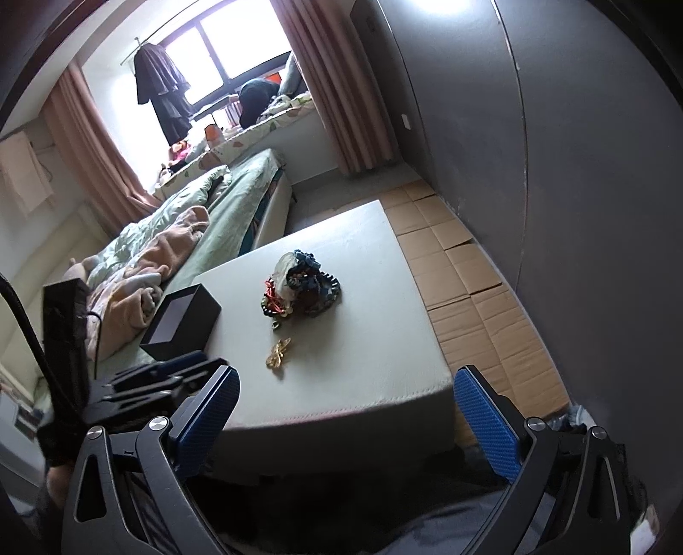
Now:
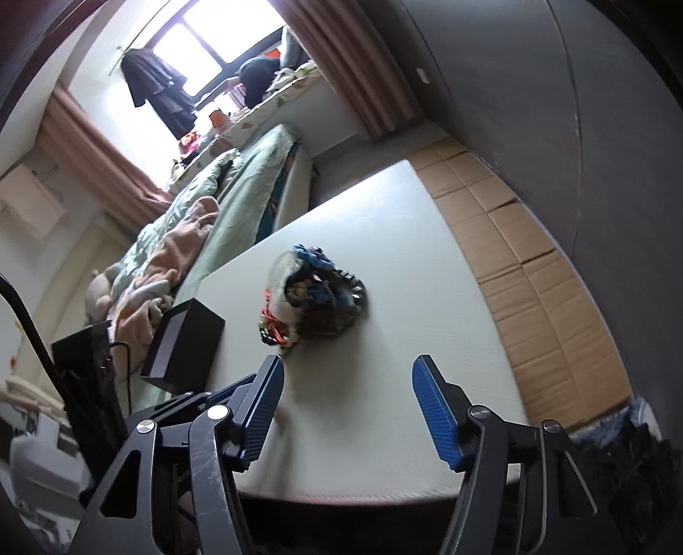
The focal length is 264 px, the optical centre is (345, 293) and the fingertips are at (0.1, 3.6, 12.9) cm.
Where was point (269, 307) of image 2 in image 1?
[273, 289]
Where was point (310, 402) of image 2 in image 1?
[296, 355]
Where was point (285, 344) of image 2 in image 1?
[283, 314]
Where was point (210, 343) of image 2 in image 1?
[208, 322]
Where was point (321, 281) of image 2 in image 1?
[311, 275]
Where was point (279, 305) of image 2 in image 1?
[281, 287]
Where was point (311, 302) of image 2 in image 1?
[305, 287]
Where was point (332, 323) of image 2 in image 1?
[315, 304]
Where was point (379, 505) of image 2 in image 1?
[347, 415]
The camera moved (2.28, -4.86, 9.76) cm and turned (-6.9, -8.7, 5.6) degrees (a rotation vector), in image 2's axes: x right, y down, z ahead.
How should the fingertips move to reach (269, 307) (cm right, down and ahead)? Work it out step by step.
In image 1: (273, 289)
Lens distortion: small
Corrected for the turn = (273, 289) rotated by (6.9, 8.7, -5.6) degrees = (313, 263)
Disparity in x = 313 - 269 = 44 px
Pixels from centre = 313 - 345 = -32 px
Depth = (focal length * move right - pixels from centre * move ahead) / disparity = (264 * 2.28 - (-32) * 9.76) / 44 = (601.92 - (-312.32)) / 44 = 914.24 / 44 = 20.8 cm
Right of the camera = (x - centre x) * depth / focal length = (269 - 345) * 20.8 / 264 = -6.0 cm
Down from the camera = (y - centre y) * depth / focal length = (307 - 293) * 20.8 / 264 = 1.1 cm
From the fingertips = (right, down, depth) - fingertips = (-6.0, 1.1, 20.8) - (0.1, 3.6, 12.9) = (-6.1, -2.5, 7.9) cm
Is that point where the fingertips would close? no
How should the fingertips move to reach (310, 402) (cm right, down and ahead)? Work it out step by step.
In image 1: (296, 355)
Lens distortion: small
Corrected for the turn = (296, 355) rotated by (6.9, 8.7, -5.6) degrees = (342, 324)
Disparity in y = 324 - 402 = -78 px
Pixels from centre = 324 - 293 = 31 px
Depth = (focal length * move down - pixels from centre * move ahead) / disparity = (264 * (-4.86) - 31 * 9.76) / (-78) = (-1283.04 - 302.56) / (-78) = -1585.6 / (-78) = 20.3 cm
Right of the camera: about -2.9 cm
Down from the camera: about 9.0 cm
From the fingertips = (right, down, depth) - fingertips = (-2.9, 9.0, 20.3) - (0.1, 3.6, 12.9) = (-3.0, 5.4, 7.4) cm
Is that point where the fingertips would close? no
